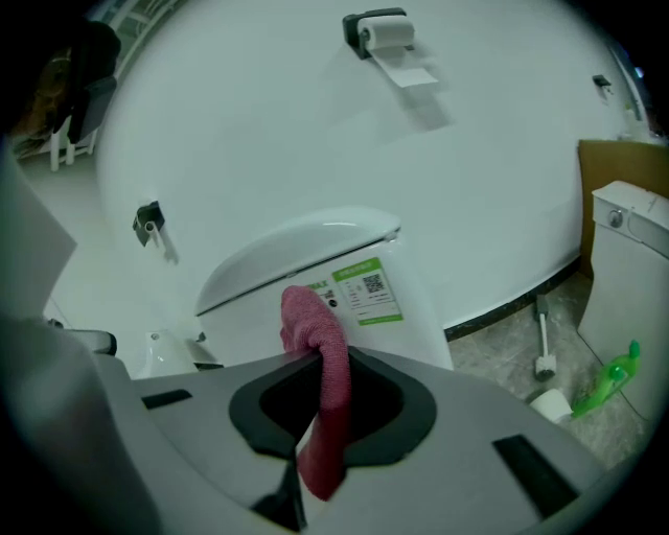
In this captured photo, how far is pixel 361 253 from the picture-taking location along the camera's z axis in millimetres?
142

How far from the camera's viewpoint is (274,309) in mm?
192

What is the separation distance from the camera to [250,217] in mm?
453

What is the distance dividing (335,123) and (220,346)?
558mm

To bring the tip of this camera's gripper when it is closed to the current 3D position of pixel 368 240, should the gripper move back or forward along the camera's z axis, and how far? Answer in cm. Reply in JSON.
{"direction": "forward", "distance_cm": 3.2}

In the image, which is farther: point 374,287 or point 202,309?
point 202,309

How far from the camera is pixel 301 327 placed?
10.2 cm

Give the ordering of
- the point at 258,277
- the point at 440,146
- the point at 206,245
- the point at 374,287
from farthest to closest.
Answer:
1. the point at 206,245
2. the point at 440,146
3. the point at 258,277
4. the point at 374,287

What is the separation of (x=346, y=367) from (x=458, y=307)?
0.58m

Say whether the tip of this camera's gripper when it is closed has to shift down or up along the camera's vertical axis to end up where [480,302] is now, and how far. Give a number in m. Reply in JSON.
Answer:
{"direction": "down", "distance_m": 0.070}

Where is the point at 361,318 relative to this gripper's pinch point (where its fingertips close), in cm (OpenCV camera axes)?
(3.4, 0.0, 5.6)

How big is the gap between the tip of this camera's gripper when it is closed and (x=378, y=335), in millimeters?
81

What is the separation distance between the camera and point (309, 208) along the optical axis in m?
0.42

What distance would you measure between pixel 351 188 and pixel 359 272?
317 mm

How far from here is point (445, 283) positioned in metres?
0.45

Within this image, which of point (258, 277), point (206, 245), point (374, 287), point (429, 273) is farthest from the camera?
point (206, 245)

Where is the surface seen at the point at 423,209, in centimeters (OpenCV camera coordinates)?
(23.3, -15.8, 37.4)

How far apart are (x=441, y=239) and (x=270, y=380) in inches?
19.29

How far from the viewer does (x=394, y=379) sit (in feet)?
0.20

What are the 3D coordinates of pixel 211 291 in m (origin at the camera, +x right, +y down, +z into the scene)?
(-0.192, 0.034, 0.206)

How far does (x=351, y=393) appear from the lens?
0.279ft

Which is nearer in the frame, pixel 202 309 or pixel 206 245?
pixel 202 309

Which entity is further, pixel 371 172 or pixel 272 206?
pixel 272 206

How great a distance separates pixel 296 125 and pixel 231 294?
43.7 centimetres

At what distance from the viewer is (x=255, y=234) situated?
476mm

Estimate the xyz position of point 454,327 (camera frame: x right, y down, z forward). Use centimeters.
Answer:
(45.9, 22.9, 51.0)

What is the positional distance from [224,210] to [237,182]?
4.38 inches
